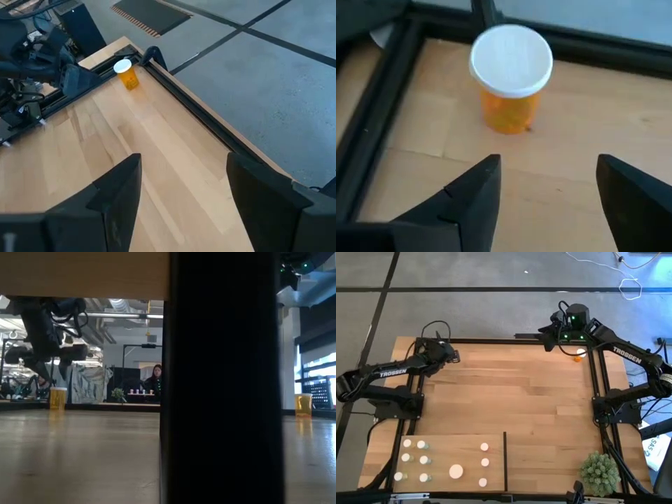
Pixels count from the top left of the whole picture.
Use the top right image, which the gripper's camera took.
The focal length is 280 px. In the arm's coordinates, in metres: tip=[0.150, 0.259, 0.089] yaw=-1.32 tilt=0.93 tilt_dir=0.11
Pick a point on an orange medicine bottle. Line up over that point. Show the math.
Orange medicine bottle: pixel (510, 76)
Spot straight below the gripper: (513, 220)
Error right in the picture ≈ -0.013 m
Error up in the picture ≈ 0.056 m
Picture right, in the arm's axes = (cos(yaw), sin(yaw)) = (cos(-1.32), sin(-1.32)) = (0.248, -0.969)
Picture up, in the arm's axes = (-sin(yaw), cos(yaw)) = (0.969, 0.248)
Move = error right × picture right + error up × picture up = -0.013 × (0.248, -0.969) + 0.056 × (0.969, 0.248) = (0.051, 0.026) m
New position = tip + move = (0.150, 0.259) + (0.051, 0.026) = (0.201, 0.285) m
Distance to move = √(0.051² + 0.026²) = 0.057 m
Lined up before moving (within 0.02 m)? 0.057 ≥ 0.02, so no
